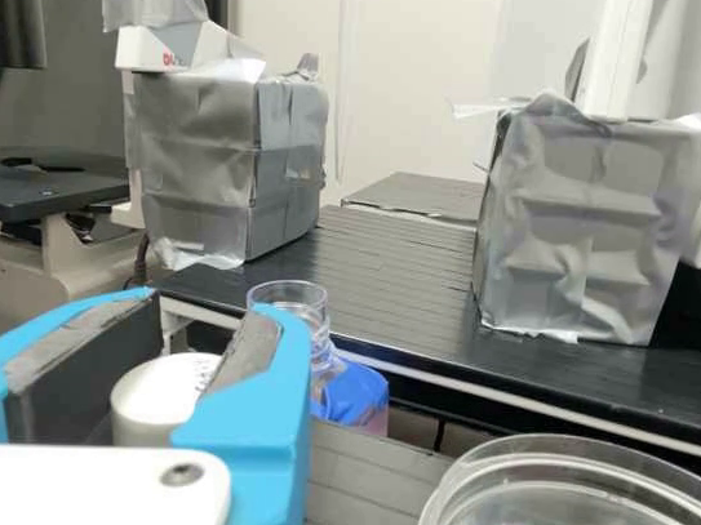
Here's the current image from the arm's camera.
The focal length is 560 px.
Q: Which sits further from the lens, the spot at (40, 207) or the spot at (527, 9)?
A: The spot at (527, 9).
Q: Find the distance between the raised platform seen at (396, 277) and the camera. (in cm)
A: 35.9 centimeters.
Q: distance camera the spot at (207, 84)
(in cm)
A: 33.2 centimeters.
